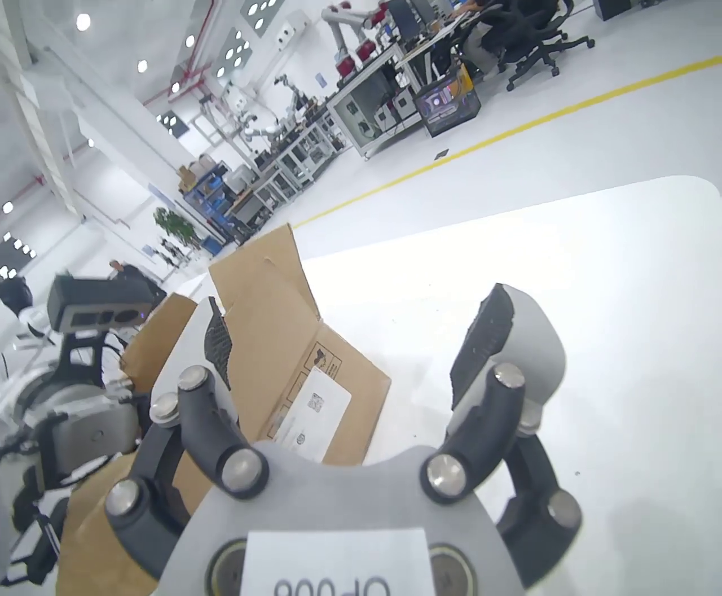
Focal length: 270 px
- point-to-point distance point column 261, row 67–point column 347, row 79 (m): 4.00
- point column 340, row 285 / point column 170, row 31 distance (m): 7.95
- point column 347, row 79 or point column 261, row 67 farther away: point column 261, row 67
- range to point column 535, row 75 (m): 2.12
